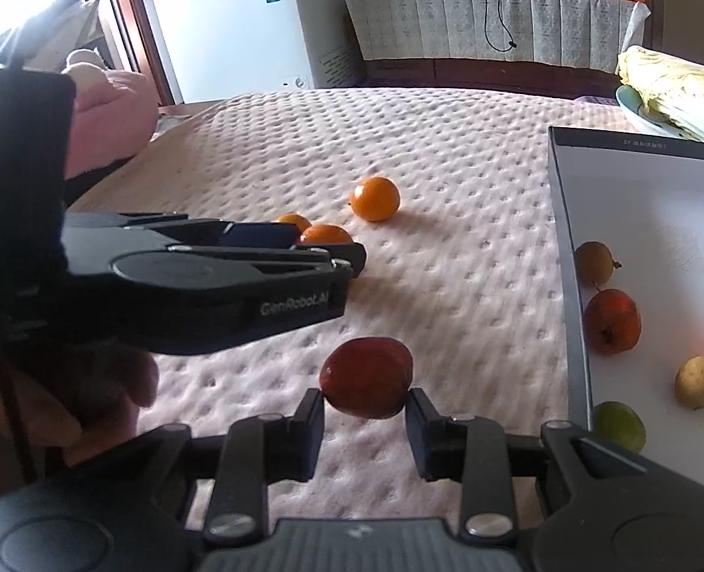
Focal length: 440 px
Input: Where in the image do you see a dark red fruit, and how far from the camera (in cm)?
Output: <367, 377>, 14.0 cm
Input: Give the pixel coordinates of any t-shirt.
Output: I can't spot any t-shirt.
